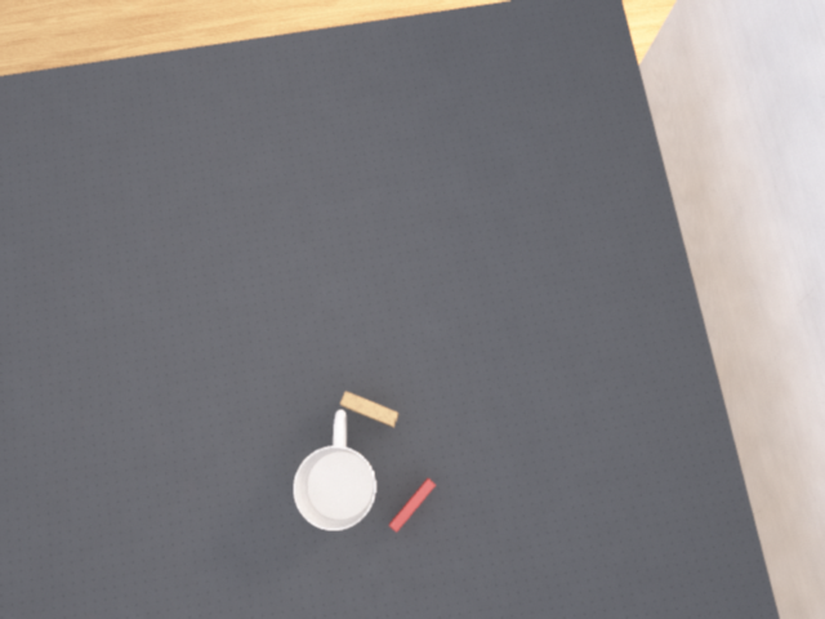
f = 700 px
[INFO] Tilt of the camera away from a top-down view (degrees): 12
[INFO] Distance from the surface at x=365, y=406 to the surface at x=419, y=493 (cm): 11.0
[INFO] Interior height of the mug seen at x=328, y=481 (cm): 6.1
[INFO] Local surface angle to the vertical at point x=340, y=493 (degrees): 90
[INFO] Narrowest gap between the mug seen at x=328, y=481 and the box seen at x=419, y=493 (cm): 2.8
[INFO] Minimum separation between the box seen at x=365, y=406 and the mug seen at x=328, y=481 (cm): 0.5
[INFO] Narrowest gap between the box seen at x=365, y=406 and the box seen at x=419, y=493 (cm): 6.7
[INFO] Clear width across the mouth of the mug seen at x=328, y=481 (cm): 8.1
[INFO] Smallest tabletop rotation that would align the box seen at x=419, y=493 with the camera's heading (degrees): 41
